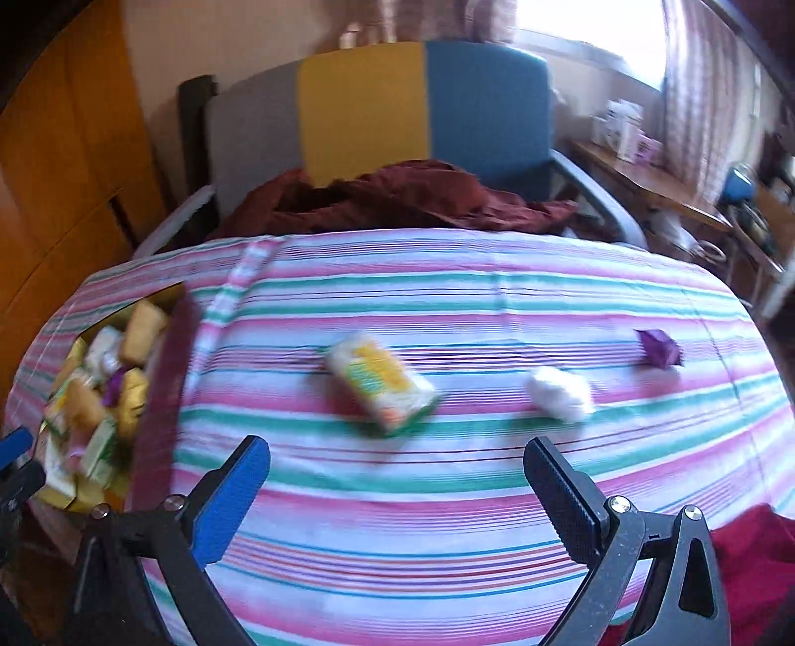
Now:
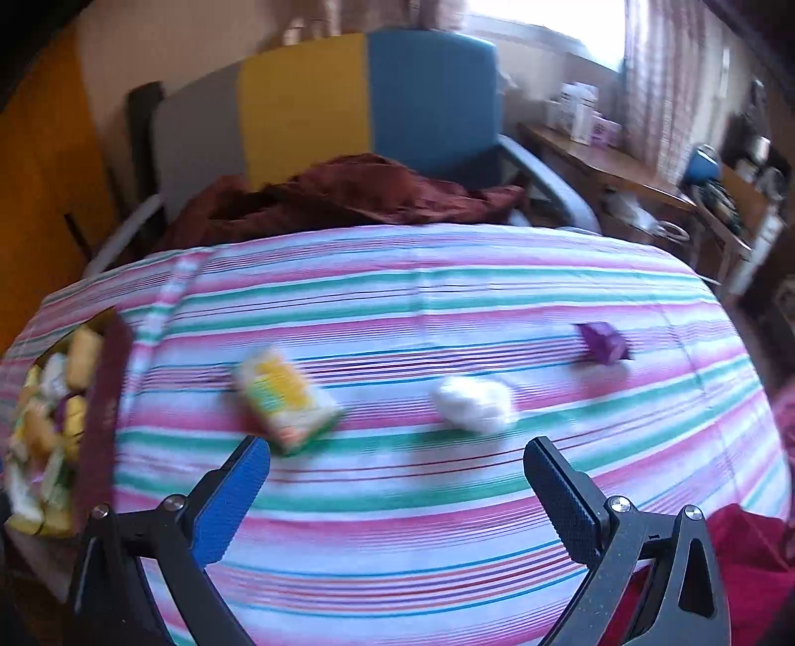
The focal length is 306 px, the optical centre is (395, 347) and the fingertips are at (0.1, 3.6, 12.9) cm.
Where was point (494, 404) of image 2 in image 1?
[578, 394]
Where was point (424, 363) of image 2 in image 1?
[510, 356]
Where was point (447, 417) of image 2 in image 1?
[539, 404]
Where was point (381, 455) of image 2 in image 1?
[478, 439]
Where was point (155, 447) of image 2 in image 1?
[227, 426]
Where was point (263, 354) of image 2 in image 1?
[357, 339]
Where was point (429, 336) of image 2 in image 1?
[512, 333]
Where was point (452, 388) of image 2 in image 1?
[544, 377]
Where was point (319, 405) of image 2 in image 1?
[419, 390]
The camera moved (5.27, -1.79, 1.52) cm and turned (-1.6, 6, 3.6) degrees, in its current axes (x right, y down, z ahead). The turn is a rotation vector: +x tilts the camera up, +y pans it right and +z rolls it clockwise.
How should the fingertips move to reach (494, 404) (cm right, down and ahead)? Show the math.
In image 1: (578, 394)
Lens distortion: too large to triangulate
Depth ≈ 20.2 cm
Right of the camera ≈ 6.8 cm
Down from the camera ≈ 3.9 cm
Offset = (right, down, depth) - fingertips = (6.8, 3.9, 20.2) - (0.1, 3.6, 12.9) = (6.7, 0.3, 7.3) cm
Would closing now pinch that exact spot? no
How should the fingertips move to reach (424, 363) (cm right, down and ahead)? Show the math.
In image 1: (510, 356)
Lens distortion: too large to triangulate
Depth ≈ 26.1 cm
Right of the camera = (x - centre x) · depth / focal length = (424 - 395) · 26.1 / 306 = 2.5 cm
Down from the camera = (y - centre y) · depth / focal length = (363 - 347) · 26.1 / 306 = 1.4 cm
Offset = (right, down, depth) - fingertips = (2.5, 1.4, 26.1) - (0.1, 3.6, 12.9) = (2.4, -2.2, 13.2) cm
Would closing now pinch that exact spot? no
